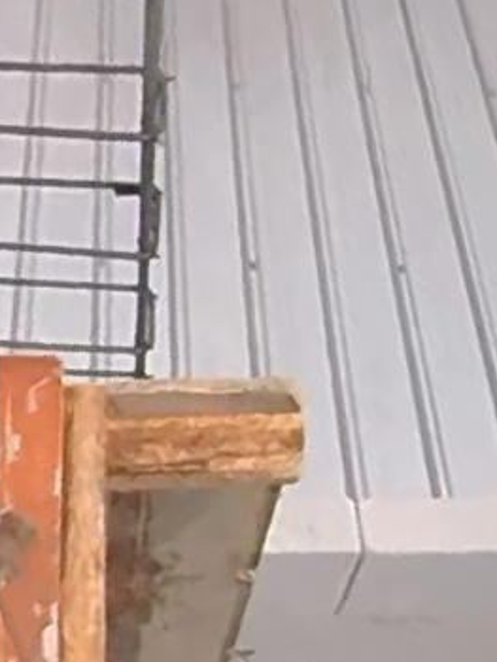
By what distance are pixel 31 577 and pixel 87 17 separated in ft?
1.32

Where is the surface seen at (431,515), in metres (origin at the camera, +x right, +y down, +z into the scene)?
(0.210, 0.212, 1.299)

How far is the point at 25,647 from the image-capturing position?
0.81 meters

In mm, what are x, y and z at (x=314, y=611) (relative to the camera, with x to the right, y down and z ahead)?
(84, 354, 1411)

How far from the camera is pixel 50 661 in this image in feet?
2.65

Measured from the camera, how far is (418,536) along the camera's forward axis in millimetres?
1312

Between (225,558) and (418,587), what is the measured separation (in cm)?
29.0

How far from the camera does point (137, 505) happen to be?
1.14 m

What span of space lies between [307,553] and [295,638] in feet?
0.77

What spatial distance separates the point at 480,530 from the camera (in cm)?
129.0

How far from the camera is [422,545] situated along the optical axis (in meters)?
1.32

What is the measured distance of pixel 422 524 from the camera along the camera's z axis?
1.31m

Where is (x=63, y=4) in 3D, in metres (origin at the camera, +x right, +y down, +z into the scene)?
(-0.119, -0.206, 0.740)

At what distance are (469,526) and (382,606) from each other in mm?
192

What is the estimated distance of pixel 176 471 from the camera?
3.281ft

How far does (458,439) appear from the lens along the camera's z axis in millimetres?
1251

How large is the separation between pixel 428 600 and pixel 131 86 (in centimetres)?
92.1

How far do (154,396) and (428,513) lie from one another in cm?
44.3
